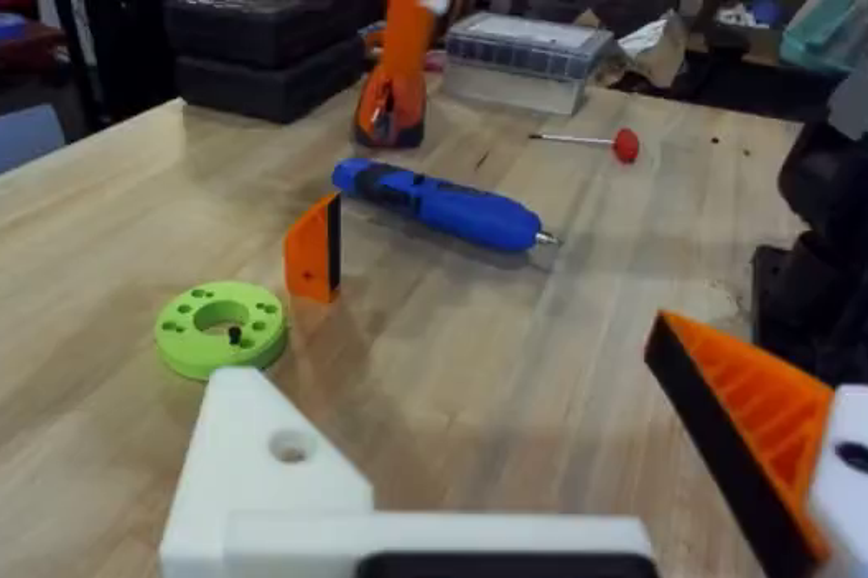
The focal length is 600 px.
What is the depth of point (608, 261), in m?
0.523
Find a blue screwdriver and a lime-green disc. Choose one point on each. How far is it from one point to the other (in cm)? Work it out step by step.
Blue screwdriver: pixel (481, 216), depth ≈ 50.8 cm
Lime-green disc: pixel (203, 344), depth ≈ 39.2 cm
Offset in the image plane ≈ 22.7 cm
Depth offset = 50.8 − 39.2 = 11.6 cm
Distance = √(offset in the image plane² + depth offset²) = √(22.7² + 11.6²) = 25.5 cm
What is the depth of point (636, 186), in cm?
63.7
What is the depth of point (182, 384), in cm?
39.1
